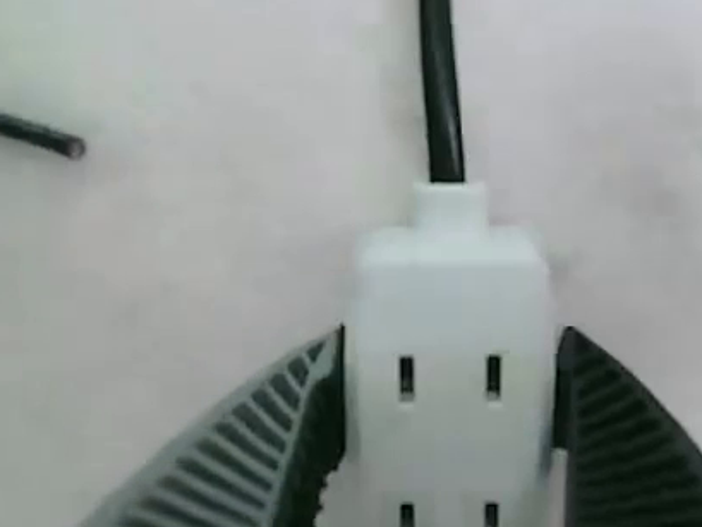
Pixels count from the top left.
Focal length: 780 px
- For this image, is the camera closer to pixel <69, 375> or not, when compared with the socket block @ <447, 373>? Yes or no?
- no
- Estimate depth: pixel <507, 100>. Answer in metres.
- 0.116 m
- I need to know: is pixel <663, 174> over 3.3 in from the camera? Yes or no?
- yes
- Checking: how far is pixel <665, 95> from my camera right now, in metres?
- 0.114 m
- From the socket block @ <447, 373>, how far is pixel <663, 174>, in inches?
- 1.8 in
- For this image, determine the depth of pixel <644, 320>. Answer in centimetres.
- 12.5 cm
